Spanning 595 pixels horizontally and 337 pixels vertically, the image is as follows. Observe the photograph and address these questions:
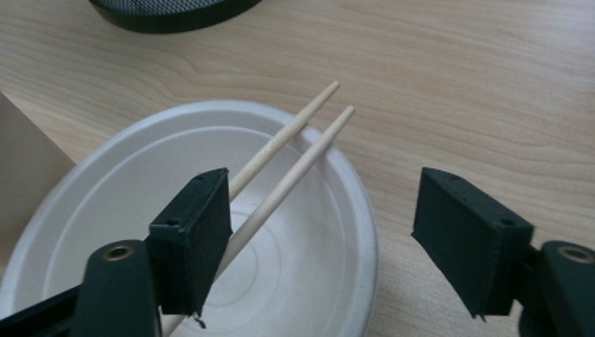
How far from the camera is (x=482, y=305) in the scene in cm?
6.8

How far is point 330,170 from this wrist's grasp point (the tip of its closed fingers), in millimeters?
12

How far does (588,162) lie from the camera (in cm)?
15.8

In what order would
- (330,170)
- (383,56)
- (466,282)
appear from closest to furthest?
(466,282)
(330,170)
(383,56)

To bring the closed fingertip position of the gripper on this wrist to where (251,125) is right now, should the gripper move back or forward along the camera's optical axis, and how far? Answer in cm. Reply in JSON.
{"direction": "forward", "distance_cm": 3.1}

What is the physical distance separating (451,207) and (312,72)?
15.9cm

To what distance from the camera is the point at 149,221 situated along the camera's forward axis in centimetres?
15.4

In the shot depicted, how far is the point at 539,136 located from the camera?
0.169 meters

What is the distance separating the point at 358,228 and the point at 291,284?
53 millimetres

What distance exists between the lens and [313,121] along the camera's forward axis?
0.191 metres

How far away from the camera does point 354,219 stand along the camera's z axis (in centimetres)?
10.9

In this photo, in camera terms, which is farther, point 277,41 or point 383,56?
point 277,41

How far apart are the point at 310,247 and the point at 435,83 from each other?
135 mm

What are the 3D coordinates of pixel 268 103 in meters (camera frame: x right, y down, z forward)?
(-0.019, -0.043, 0.202)

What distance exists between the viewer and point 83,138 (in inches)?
8.05

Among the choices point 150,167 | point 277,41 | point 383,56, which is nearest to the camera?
point 150,167

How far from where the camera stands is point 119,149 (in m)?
0.141

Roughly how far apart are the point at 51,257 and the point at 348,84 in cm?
18.1

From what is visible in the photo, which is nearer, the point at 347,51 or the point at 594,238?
the point at 594,238

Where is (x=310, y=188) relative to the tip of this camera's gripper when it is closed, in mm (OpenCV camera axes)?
(-3, 3, 23)

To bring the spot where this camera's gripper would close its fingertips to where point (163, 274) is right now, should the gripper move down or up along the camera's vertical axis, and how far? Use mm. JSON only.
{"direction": "down", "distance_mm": 17}

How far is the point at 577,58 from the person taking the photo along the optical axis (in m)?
0.195

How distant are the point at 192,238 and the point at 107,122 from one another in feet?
0.609

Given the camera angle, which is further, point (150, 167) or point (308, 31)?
point (308, 31)

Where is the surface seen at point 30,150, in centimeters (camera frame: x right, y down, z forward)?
(-10.7, -0.7, 12.1)

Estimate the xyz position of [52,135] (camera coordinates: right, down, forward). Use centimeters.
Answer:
(-16.8, -2.3, 20.8)

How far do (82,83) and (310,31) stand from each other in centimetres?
18.2
